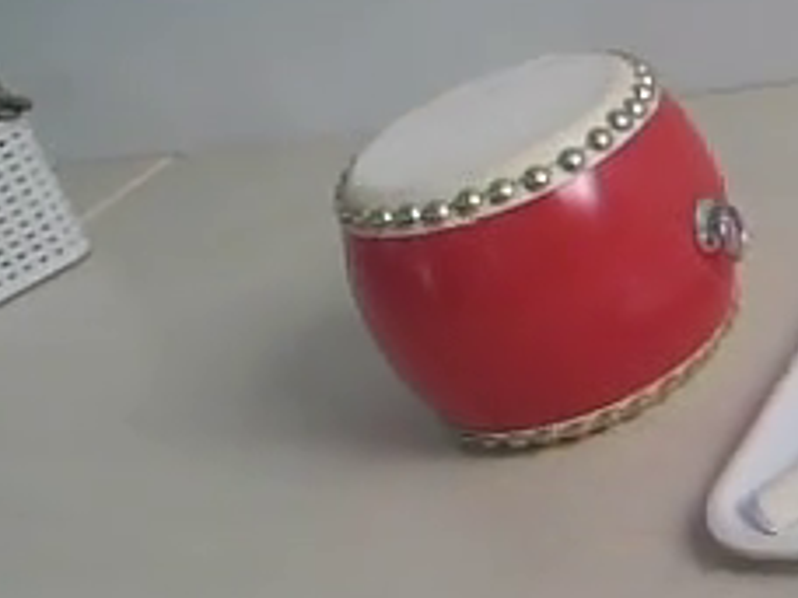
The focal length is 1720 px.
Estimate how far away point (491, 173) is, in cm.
57.3
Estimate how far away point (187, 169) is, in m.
1.12
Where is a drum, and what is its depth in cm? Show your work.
Position in the image: (537, 229)
Opposite edges: (375, 335), (717, 165)
Span in pixels = sqrt((717 - 375)^2 + (335 - 165)^2) = 382 px
Physical span: about 13.6 cm
Depth = focal length * physical span / span in pixels = 1720 * 13.6 / 382 = 61.2 cm
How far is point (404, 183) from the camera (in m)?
0.60
